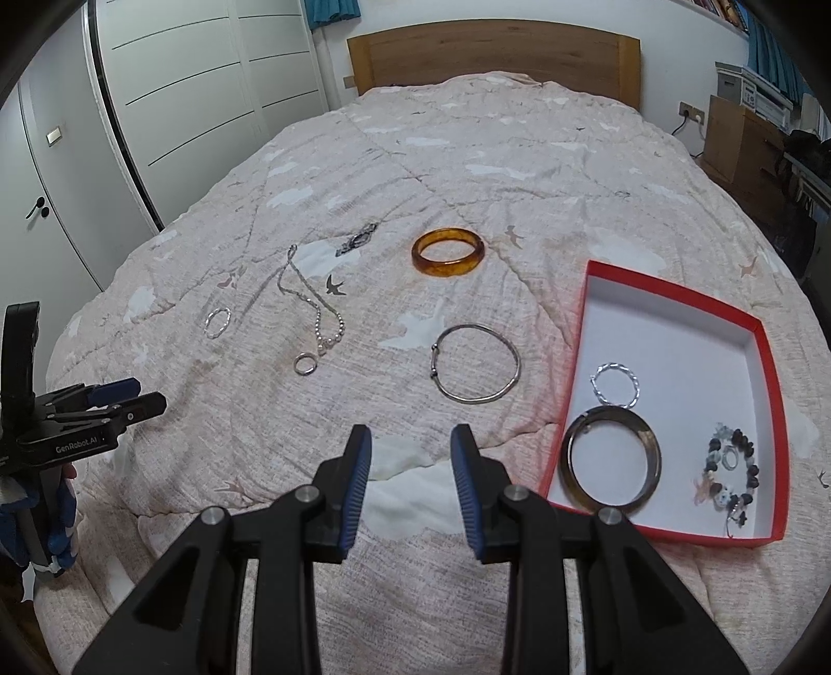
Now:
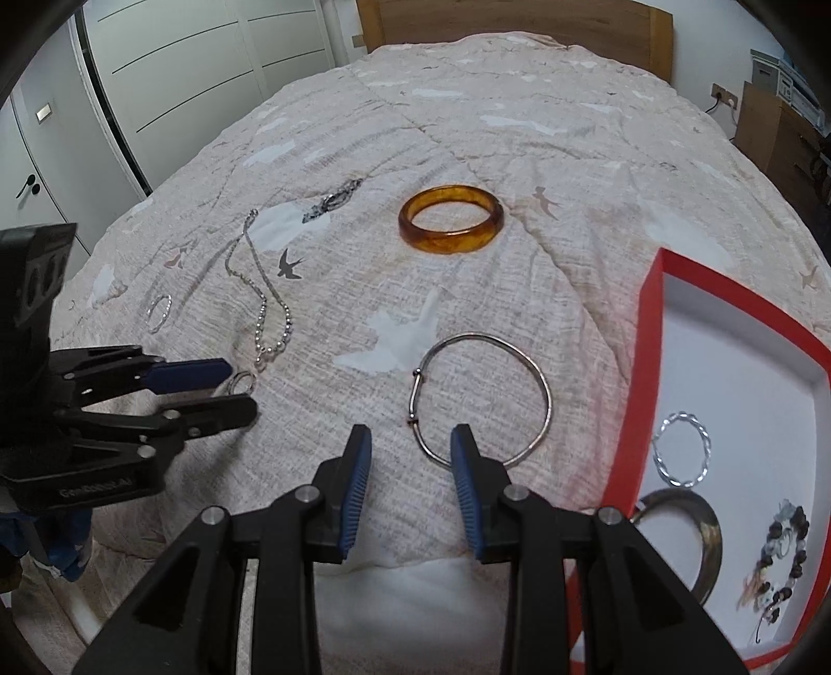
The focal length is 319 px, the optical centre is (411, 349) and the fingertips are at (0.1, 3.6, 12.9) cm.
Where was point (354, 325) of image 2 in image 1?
[390, 322]
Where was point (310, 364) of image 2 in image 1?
[361, 348]
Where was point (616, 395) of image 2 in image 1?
[562, 355]
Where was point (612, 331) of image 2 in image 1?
[558, 317]
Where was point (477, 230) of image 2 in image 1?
[466, 260]
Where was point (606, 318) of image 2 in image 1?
[554, 309]
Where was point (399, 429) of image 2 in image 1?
[426, 381]
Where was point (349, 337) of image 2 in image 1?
[387, 330]
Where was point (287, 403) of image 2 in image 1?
[348, 372]
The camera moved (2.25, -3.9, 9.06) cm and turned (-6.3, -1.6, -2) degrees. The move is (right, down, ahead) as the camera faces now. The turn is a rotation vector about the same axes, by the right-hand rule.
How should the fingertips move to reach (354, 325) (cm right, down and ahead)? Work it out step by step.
Match in image 1: (390, 322)
Lens distortion: small
Without the rotation = (390, 322) rotated by (6.3, 1.6, 2) degrees = (400, 286)
Disparity in x = 400 - 354 = 46 px
Pixels from centre = 400 - 411 = -11 px
Depth = (focal length * move right - pixels from centre * move ahead) / disparity = (319 * 2.25 - (-11) * 9.06) / 46 = (717.75 - (-99.66)) / 46 = 817.41 / 46 = 17.8 cm
Right of the camera = (x - centre x) * depth / focal length = (354 - 411) * 17.8 / 319 = -3.2 cm
Down from the camera = (y - centre y) * depth / focal length = (325 - 349) * 17.8 / 319 = -1.3 cm
From the fingertips = (right, down, depth) - fingertips = (-3.2, -1.3, 17.8) - (0.1, 3.6, 12.9) = (-3.3, -4.9, 4.9) cm
Would closing now pinch that exact spot? no
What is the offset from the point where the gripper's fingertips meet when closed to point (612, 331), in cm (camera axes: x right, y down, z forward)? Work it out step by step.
Match in image 1: (558, 317)
Lens distortion: noticeable, but triangulation still works here
Without the rotation = (558, 317) rotated by (6.3, 1.6, 2) degrees = (573, 286)
Disparity in y = 286 - 331 = -45 px
Pixels from centre = 286 - 349 = -63 px
Depth = (focal length * move down - pixels from centre * move ahead) / disparity = (319 * (-3.9) - (-63) * 9.06) / (-45) = (-1244.1 - (-570.78)) / (-45) = -673.32 / (-45) = 15.0 cm
Right of the camera ≈ 11.1 cm
Down from the camera ≈ -1.0 cm
From the fingertips = (right, down, depth) - fingertips = (11.1, -1.0, 15.0) - (0.1, 3.6, 12.9) = (11.0, -4.6, 2.1) cm
Would closing now pinch that exact spot? no
